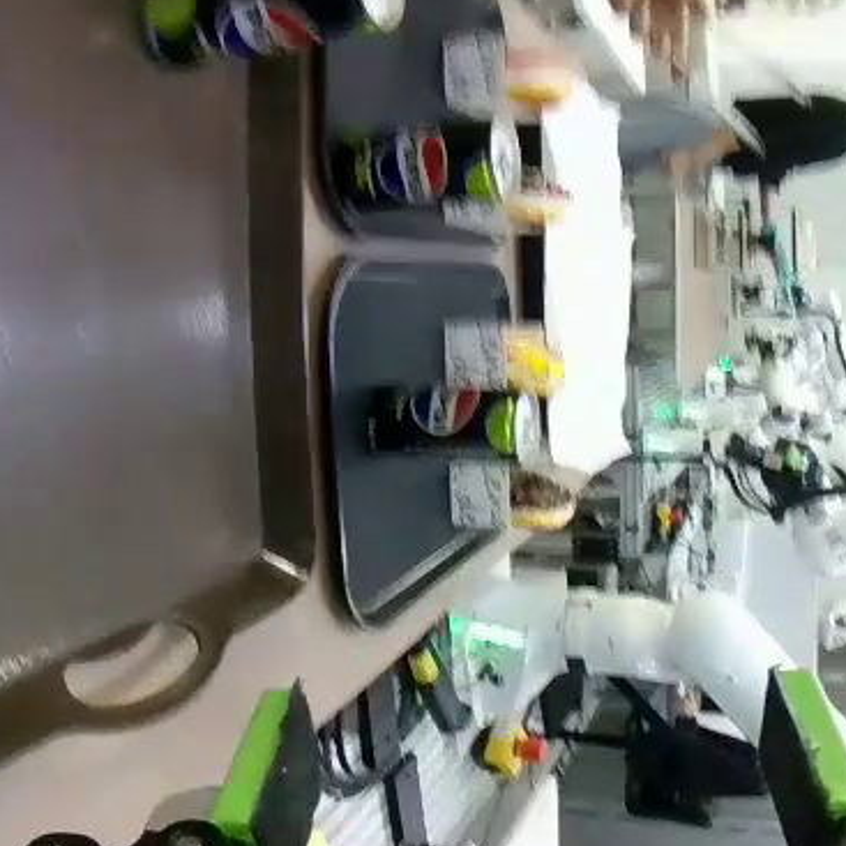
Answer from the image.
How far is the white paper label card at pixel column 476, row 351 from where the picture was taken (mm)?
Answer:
680 millimeters
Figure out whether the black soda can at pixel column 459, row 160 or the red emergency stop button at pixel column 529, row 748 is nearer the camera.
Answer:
the black soda can
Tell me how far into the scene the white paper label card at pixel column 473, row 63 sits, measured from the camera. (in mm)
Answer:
632 millimeters
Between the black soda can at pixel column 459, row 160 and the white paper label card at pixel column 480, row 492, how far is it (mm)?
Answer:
313 millimeters
